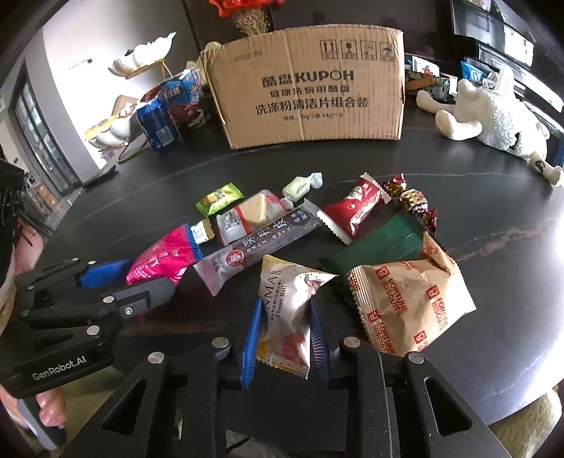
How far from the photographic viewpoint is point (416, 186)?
0.617 feet

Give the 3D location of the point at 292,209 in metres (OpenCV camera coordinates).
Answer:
(0.007, -0.030, 0.193)

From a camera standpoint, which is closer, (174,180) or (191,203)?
(191,203)

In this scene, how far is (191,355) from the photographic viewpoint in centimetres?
6.8

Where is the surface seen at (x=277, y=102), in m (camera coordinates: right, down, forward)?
(-0.010, -0.164, 0.217)

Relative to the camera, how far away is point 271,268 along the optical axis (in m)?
0.125

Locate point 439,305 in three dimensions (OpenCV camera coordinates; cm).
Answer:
(8.2, 3.3, 9.1)

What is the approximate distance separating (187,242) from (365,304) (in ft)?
0.414

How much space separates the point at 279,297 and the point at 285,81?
22.3 cm

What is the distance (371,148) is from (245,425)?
30.2 cm

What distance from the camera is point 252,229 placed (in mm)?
183

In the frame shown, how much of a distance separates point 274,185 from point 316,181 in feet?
0.151

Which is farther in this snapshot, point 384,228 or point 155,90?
point 155,90

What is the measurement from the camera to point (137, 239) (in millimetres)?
219

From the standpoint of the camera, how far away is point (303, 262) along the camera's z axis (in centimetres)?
16.1

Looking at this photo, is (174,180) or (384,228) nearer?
(384,228)

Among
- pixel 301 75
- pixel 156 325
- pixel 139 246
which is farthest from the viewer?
pixel 139 246

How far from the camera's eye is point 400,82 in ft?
0.552

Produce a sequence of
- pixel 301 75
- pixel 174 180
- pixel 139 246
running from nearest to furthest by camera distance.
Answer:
1. pixel 301 75
2. pixel 139 246
3. pixel 174 180

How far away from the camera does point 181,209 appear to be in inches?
9.13

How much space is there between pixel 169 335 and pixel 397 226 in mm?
199

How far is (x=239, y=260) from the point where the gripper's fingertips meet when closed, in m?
0.049

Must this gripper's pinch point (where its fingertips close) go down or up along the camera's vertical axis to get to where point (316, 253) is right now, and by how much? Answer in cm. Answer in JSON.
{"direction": "up", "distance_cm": 2.8}

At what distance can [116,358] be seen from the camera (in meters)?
0.133

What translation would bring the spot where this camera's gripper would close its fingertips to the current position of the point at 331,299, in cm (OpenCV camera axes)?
(3.0, 0.2, 1.1)

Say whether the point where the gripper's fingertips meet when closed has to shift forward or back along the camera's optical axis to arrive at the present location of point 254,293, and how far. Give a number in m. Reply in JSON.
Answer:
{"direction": "forward", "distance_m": 0.024}

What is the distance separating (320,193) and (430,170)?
0.139 m
